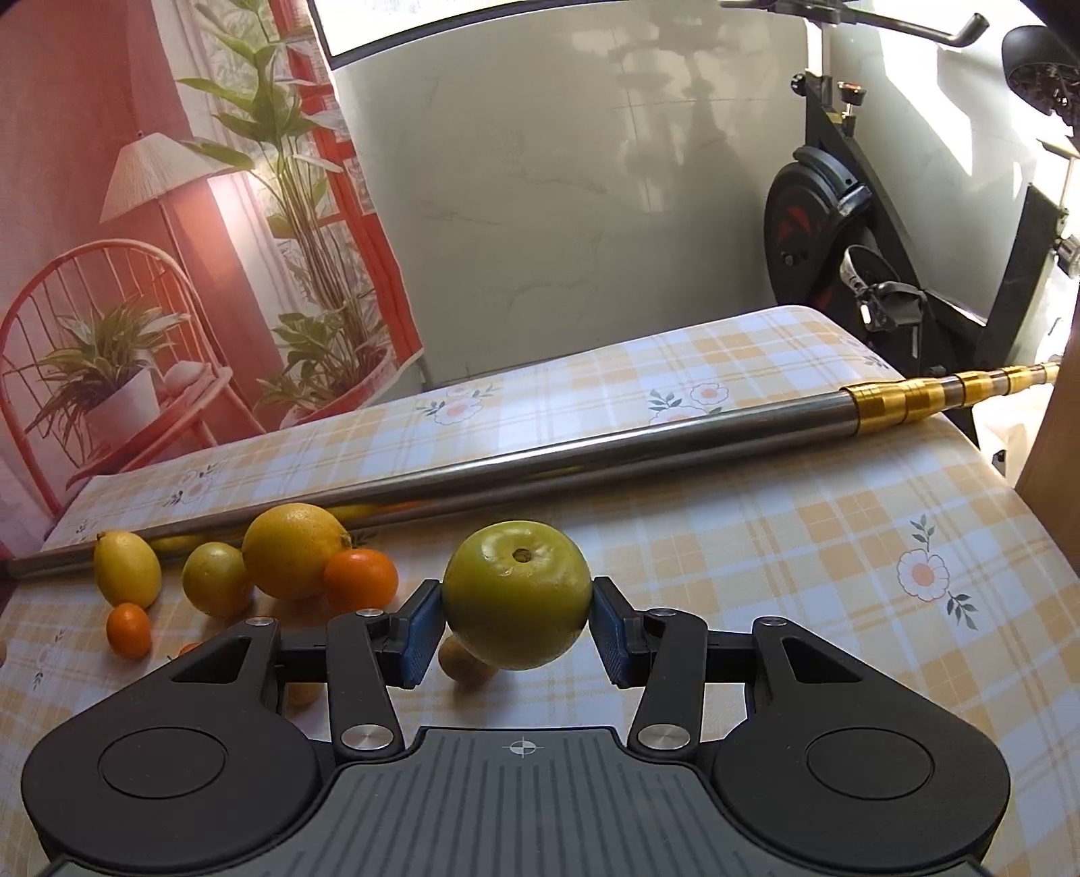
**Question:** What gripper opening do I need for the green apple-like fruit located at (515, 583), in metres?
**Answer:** Roughly 0.039 metres.

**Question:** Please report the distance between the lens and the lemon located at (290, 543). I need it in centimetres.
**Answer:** Approximately 24.2 centimetres.

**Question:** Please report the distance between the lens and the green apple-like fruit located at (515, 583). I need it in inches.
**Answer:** Somewhere near 4.8 inches.

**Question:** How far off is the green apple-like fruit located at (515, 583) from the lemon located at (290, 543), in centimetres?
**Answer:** They're about 16.9 centimetres apart.

